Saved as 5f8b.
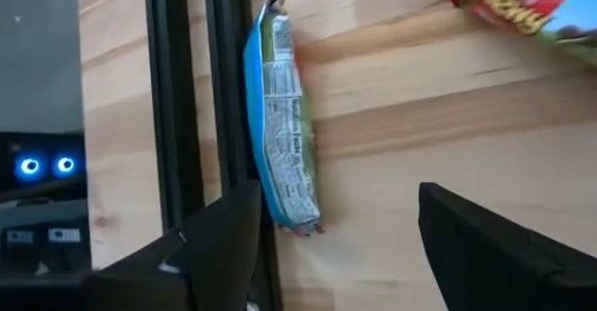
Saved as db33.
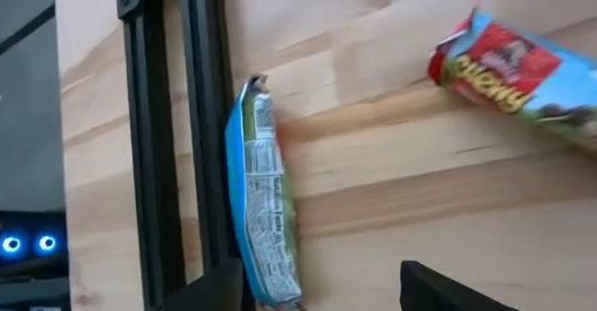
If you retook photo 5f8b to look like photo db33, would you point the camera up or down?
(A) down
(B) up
B

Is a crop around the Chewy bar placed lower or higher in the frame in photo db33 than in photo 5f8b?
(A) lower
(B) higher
A

